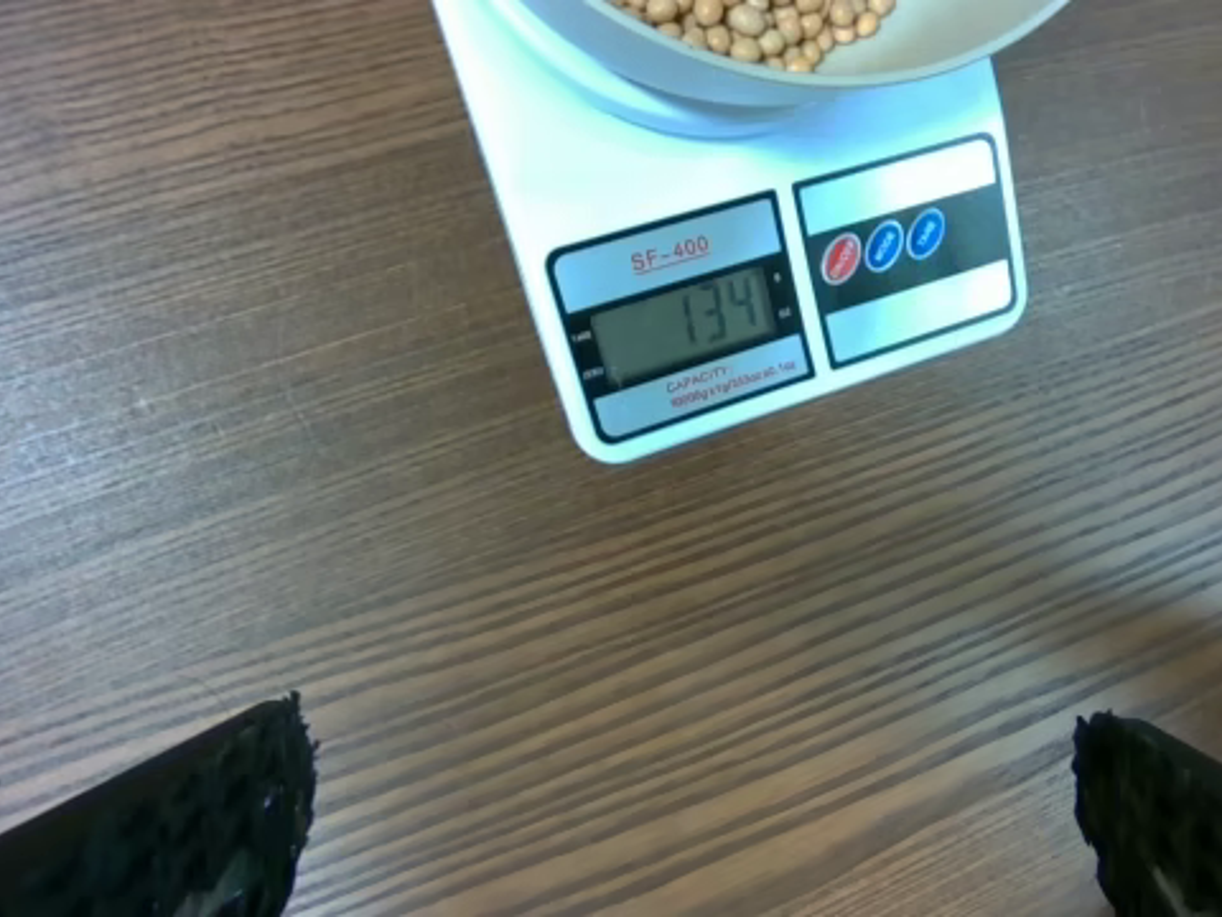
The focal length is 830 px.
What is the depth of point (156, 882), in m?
0.07
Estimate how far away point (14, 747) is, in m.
0.22
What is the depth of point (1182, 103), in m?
0.29
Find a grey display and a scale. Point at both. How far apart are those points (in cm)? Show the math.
Grey display: at (698, 319), depth ~ 23.4 cm
Scale: at (772, 253), depth ~ 23.6 cm
Difference in the image plane ~ 2.9 cm
Depth difference = 23.6 - 23.4 = 0.2 cm
Total distance = sqrt(difference in the image plane**2 + depth difference**2) = sqrt(2.9**2 + 0.2**2) = 2.9 cm
